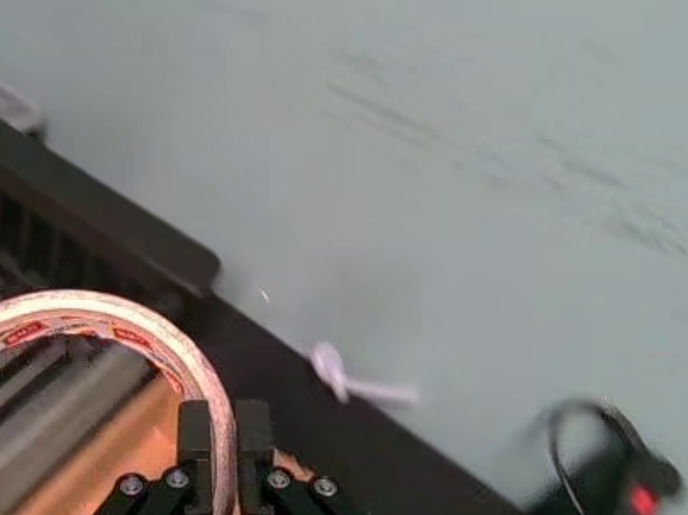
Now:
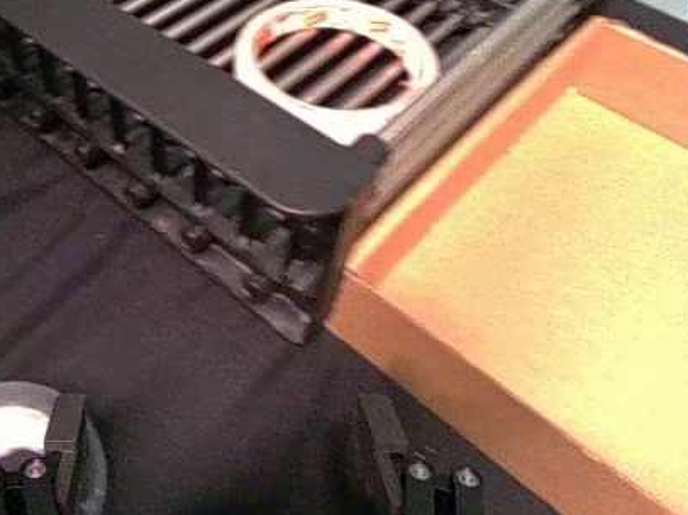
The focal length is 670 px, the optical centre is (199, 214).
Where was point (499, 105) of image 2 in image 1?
[36, 496]
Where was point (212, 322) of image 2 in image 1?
out of view
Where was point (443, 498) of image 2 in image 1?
on the gripper
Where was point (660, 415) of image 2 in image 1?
out of view
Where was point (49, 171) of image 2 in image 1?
out of view
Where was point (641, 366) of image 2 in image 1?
out of view
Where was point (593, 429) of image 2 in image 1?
out of view
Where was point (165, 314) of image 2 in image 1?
out of view
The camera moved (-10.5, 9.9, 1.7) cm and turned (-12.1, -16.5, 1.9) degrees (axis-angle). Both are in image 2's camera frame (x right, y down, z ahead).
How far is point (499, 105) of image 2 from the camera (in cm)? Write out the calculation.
In image 1: (36, 496)
Lens distortion: small
With the camera's turn undone = (36, 496) rotated by (12.1, 16.5, -1.9) degrees = (243, 337)
Shift in x = 243 − 499 = -256 px
Pixels from centre = 243 − 199 = 44 px
Depth = (focal length × move right − pixels from centre × move ahead) ÷ shift = (670 × (-10.5) − 44 × 1.7) ÷ (-256) = (-7035 − 74.8) ÷ (-256) = -7109.8 ÷ (-256) = 27.8 cm
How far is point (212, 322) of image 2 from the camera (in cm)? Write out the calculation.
In image 1: out of view, so can't triangulate
Depth by eye ≈ 24.8 cm
